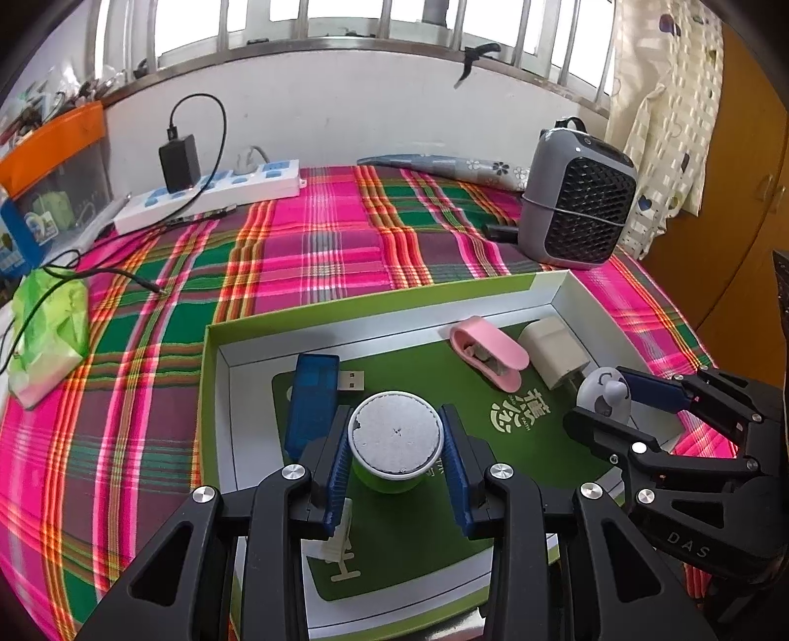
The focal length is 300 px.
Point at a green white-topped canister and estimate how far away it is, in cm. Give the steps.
Location: (395, 439)
Edges: (350, 449), (443, 434)
Apparent size = √((443 - 350)² + (449 - 434)²) = 94 px
Actual size ≈ 3.3 cm
Distance = focal length × actual size / apparent size = 300 × 3.3 / 94 = 10.5 cm
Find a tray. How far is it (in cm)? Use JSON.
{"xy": [557, 291], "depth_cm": 21.0}
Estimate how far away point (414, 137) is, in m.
0.487
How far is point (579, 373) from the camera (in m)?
0.176
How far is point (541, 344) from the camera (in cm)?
16.6
